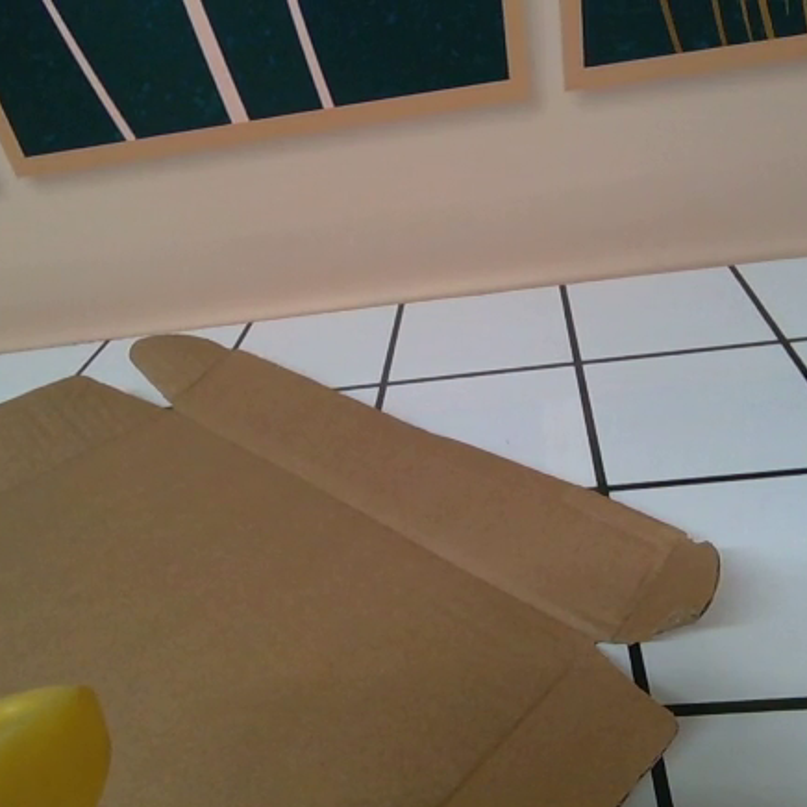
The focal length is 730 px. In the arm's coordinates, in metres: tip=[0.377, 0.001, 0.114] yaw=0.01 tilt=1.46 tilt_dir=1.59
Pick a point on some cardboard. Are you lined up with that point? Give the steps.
Cardboard: pixel (332, 615)
Going straight down, the gripper lands: below the image
Error right in the image ~ -0.056 m
Error up in the image ~ 0.122 m
Image right, in the arm's axes = (cos(yaw), sin(yaw)) = (cos(0.01), sin(0.01)) = (1.000, 0.010)
Image up, in the arm's axes = (-sin(yaw), cos(yaw)) = (-0.010, 1.000)
Move = error right * image right + error up * image up = -0.056 * (1.000, 0.010) + 0.122 * (-0.010, 1.000) = (-0.057, 0.121) m
Target = tip + move = (0.377, 0.001) + (-0.057, 0.121) = (0.320, 0.122) m
Length of the move = sqrt((-0.057)**2 + 0.121**2) = 0.134 m
Lined up (within 0.02 m)? 0.134 >= 0.02, so no
